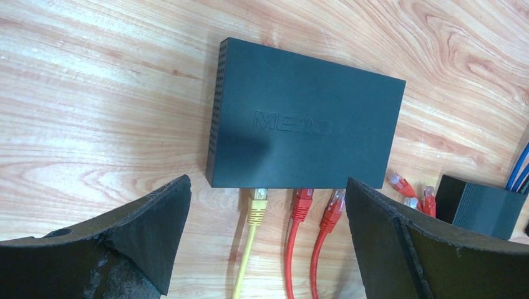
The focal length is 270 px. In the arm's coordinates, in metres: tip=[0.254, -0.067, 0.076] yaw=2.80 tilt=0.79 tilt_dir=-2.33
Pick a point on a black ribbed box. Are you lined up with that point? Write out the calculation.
Black ribbed box: pixel (480, 208)
Where the gripper would land if lowered vertically: (243, 165)
Gap right in the image ~ 0.293 m
Gap up in the image ~ -0.076 m
Image right, in the arm's axes = (cos(yaw), sin(yaw)) = (cos(2.80), sin(2.80)) = (-0.942, 0.335)
Image up, in the arm's axes = (-sin(yaw), cos(yaw)) = (-0.335, -0.942)
Move = gap right * image right + gap up * image up = 0.293 * (-0.942, 0.335) + (-0.076) * (-0.335, -0.942) = (-0.251, 0.170) m
New position = tip + move = (0.254, -0.067) + (-0.251, 0.170) = (0.003, 0.103) m
Length of the move = sqrt((-0.251)**2 + 0.170**2) = 0.303 m
Lined up (within 0.02 m)? 0.303 >= 0.02, so no
